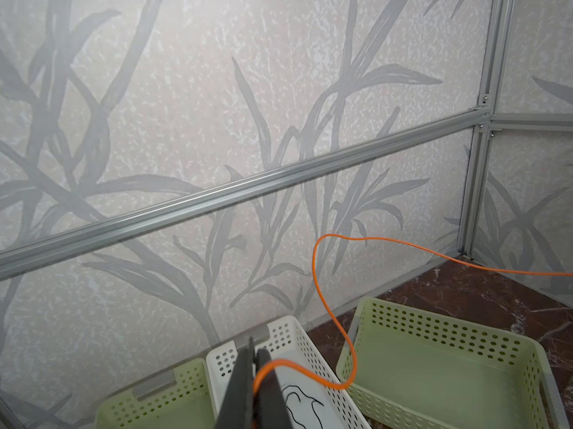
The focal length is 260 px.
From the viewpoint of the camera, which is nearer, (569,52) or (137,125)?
(137,125)

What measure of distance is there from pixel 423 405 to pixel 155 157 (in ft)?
2.063

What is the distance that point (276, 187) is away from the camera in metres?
0.512

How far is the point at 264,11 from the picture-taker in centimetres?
44.5

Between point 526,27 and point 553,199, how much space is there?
0.375 meters

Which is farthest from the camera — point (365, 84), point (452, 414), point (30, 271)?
point (365, 84)

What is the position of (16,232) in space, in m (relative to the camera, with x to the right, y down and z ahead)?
(-0.420, 0.027, 0.363)

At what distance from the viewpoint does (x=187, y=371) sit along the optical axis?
52.1cm

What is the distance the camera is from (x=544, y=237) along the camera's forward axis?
0.749 metres

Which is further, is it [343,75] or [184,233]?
[343,75]

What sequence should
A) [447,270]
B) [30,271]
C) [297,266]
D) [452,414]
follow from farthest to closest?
[447,270] > [297,266] > [452,414] > [30,271]

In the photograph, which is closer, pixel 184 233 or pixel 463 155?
pixel 184 233

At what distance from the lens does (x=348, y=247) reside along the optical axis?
71.6 centimetres

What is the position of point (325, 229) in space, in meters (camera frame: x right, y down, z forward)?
(0.090, 0.033, 0.662)

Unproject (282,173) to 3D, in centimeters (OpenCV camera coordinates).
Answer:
(-1.1, -7.3, 51.1)

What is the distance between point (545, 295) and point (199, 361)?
81.4 centimetres

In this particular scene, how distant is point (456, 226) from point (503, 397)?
49.3 centimetres

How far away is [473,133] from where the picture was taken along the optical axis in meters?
0.785

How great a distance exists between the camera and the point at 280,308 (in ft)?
2.195

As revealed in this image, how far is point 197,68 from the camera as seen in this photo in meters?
0.422

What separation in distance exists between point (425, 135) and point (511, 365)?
46.5 cm

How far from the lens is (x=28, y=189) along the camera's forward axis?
35.7 cm

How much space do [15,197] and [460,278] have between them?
998mm
